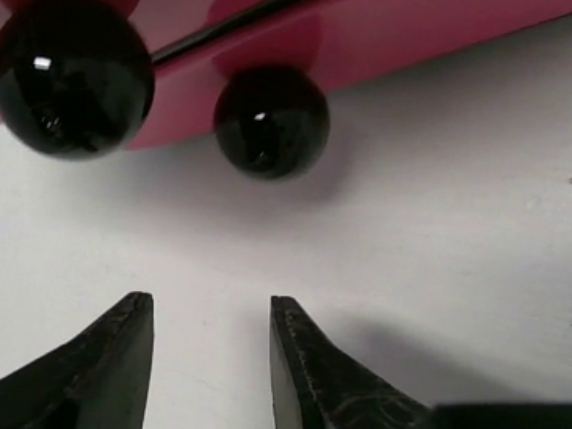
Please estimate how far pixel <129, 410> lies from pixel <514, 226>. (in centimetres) approx. 10.3 centimetres
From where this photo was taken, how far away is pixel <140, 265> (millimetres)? approx. 245 millimetres
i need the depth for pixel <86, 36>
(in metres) approx. 0.108 metres
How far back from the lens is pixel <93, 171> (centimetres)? approx. 26.9 centimetres
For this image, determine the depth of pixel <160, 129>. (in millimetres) approx. 197 millimetres
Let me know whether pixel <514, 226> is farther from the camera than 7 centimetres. yep
